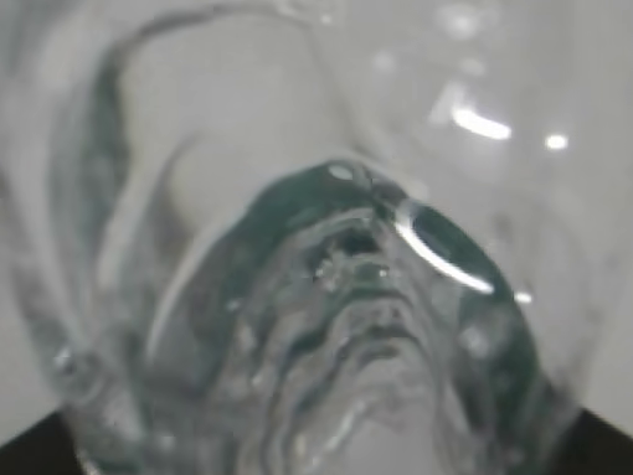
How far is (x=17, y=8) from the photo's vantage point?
220mm

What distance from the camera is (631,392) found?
1.249 feet

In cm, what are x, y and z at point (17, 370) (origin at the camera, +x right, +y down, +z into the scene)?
(-9.1, 4.0, 19.0)

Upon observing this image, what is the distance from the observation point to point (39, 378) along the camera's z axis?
0.643 ft

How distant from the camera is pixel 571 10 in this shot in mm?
348

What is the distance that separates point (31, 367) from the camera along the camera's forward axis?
0.638 ft

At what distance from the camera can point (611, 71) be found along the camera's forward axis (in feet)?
1.154

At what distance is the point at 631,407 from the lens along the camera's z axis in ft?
1.257

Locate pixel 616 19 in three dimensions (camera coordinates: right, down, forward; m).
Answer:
(0.174, -0.127, 0.349)

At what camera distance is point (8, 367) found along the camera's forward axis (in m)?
0.188

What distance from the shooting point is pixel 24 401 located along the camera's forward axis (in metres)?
0.190
